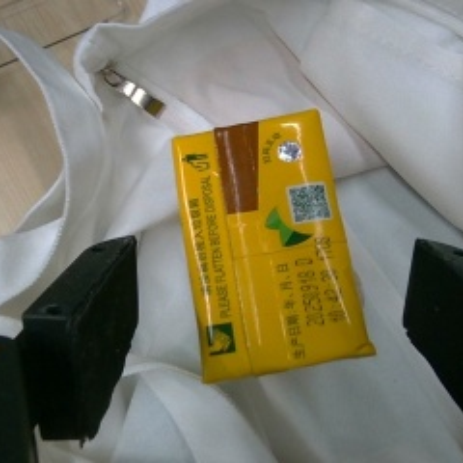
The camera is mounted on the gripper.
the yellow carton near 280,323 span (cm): 6.1
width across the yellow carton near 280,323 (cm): 3.8
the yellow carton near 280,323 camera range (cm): 9.6
